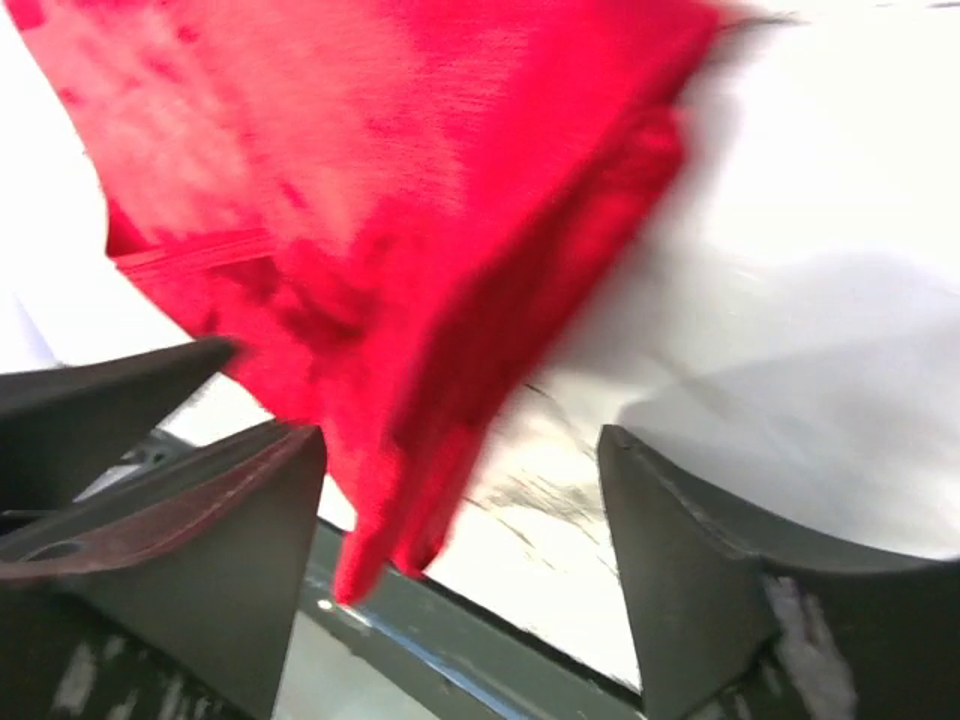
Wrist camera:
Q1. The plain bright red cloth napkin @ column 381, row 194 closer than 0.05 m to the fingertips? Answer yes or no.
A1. No.

